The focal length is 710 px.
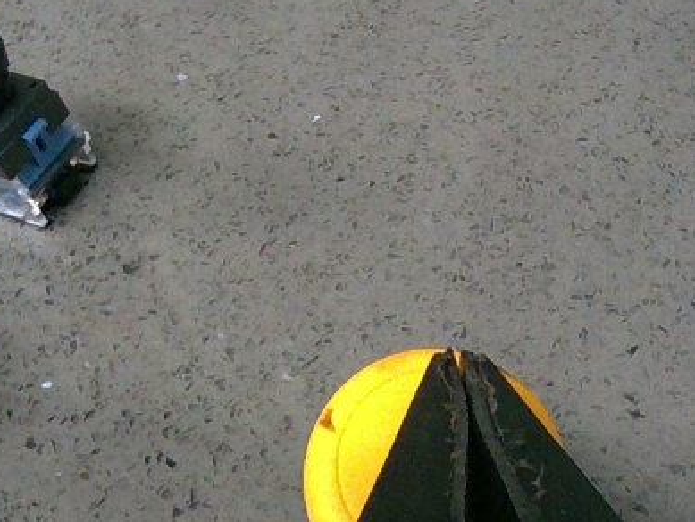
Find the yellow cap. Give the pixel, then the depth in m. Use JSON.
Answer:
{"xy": [361, 456], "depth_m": 0.105}

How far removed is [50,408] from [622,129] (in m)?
0.195

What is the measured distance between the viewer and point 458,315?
0.201 meters

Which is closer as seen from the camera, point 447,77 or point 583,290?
point 583,290

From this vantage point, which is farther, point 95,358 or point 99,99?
point 99,99

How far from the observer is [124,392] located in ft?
0.642

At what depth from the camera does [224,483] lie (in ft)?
0.594

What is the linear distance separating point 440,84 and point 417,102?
0.012 meters

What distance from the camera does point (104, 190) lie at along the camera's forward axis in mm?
234

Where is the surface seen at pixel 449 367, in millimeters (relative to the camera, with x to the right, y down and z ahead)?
(13, 14, 93)

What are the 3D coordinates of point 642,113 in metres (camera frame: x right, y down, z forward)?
(0.101, -0.051, 0.237)

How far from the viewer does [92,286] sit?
214mm

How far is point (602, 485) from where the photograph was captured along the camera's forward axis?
174 millimetres

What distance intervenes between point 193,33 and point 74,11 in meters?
0.054

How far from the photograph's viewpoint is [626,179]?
8.75 inches

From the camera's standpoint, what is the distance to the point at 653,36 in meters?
0.257

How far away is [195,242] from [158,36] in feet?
0.331

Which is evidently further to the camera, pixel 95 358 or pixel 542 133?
pixel 542 133
